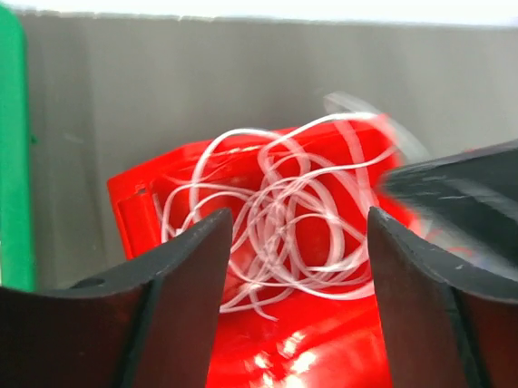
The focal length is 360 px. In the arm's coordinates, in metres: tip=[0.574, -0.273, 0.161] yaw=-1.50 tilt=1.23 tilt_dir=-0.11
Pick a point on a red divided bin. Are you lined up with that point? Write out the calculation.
Red divided bin: pixel (323, 343)
Going straight down, the gripper lands at: (220, 245)
Error right in the picture ≈ 0.043 m
Error up in the picture ≈ -0.058 m
Picture right, in the arm's axes = (cos(yaw), sin(yaw)) = (cos(-1.50), sin(-1.50)) = (0.071, -0.997)
Picture up, in the arm's axes = (-sin(yaw), cos(yaw)) = (0.997, 0.071)
Move = error right × picture right + error up × picture up = 0.043 × (0.071, -0.997) + (-0.058) × (0.997, 0.071) = (-0.055, -0.047) m
Target = tip + move = (0.574, -0.273) + (-0.055, -0.047) = (0.519, -0.320) m
Distance to move = √((-0.055)² + (-0.047)²) = 0.072 m
Lined up (within 0.02 m)? 0.072 ≥ 0.02, so no
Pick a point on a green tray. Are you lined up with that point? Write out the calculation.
Green tray: pixel (16, 247)
Going straight down, the gripper lands at: (220, 245)
Error right in the picture ≈ -0.108 m
Error up in the picture ≈ -0.013 m
Picture right, in the arm's axes = (cos(yaw), sin(yaw)) = (cos(-1.50), sin(-1.50)) = (0.071, -0.997)
Picture up, in the arm's axes = (-sin(yaw), cos(yaw)) = (0.997, 0.071)
Move = error right × picture right + error up × picture up = -0.108 × (0.071, -0.997) + (-0.013) × (0.997, 0.071) = (-0.021, 0.107) m
Target = tip + move = (0.574, -0.273) + (-0.021, 0.107) = (0.553, -0.166) m
Distance to move = √((-0.021)² + 0.107²) = 0.109 m
Lined up (within 0.02 m)? 0.109 ≥ 0.02, so no
